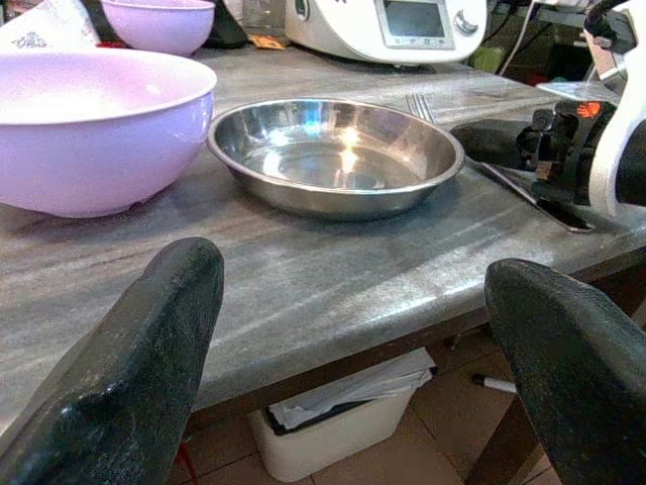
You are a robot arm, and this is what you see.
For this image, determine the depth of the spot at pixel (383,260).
0.216m.

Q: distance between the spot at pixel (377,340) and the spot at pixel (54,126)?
0.157m.

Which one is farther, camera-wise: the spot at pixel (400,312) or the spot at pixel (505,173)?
The spot at pixel (505,173).

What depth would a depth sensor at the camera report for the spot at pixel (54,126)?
0.157m.

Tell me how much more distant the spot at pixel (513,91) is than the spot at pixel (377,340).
0.347m.

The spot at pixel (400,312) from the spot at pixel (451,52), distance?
0.537m.

